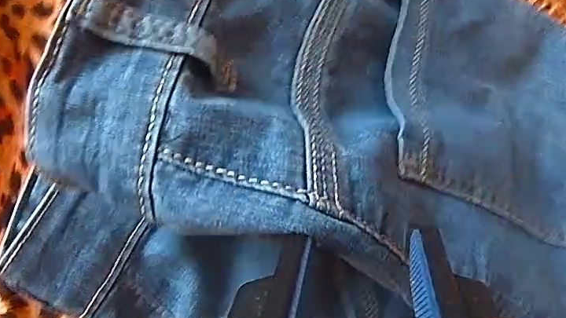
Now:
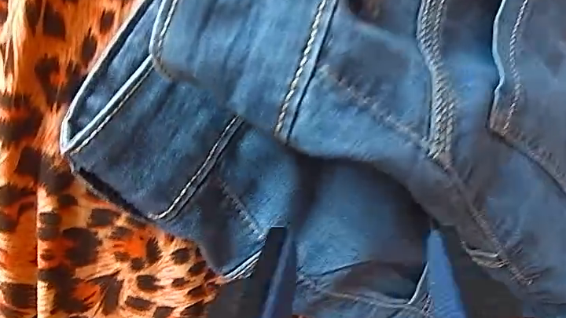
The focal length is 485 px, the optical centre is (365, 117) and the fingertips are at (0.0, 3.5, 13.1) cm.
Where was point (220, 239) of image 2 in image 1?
out of view
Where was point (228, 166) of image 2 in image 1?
[136, 271]
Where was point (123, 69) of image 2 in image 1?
[39, 195]
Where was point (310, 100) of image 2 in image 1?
[157, 183]
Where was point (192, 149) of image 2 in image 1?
[98, 261]
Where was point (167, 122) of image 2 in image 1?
[71, 242]
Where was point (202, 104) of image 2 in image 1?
[101, 224]
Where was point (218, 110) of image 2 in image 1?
[115, 224]
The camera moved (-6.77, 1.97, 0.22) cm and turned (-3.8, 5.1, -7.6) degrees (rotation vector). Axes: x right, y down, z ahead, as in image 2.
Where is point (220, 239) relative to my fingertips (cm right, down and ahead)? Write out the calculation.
Same point in image 1: out of view, so can't triangulate
Depth ≈ 17.4 cm
Right of the camera ≈ -5.5 cm
Down from the camera ≈ 4.6 cm
From the fingertips = (right, down, depth) - fingertips = (-5.5, 4.6, 17.4) - (0.0, 3.5, 13.1) = (-5.5, 1.1, 4.3) cm
Would the fingertips close on that exact spot? no
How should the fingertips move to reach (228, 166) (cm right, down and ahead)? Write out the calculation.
Same point in image 1: (136, 271)
Lens distortion: too large to triangulate
Depth ≈ 16.7 cm
Right of the camera ≈ -4.9 cm
Down from the camera ≈ 1.8 cm
From the fingertips = (right, down, depth) - fingertips = (-4.9, 1.8, 16.7) - (0.0, 3.5, 13.1) = (-4.9, -1.7, 3.6) cm
Would the fingertips close on that exact spot? no
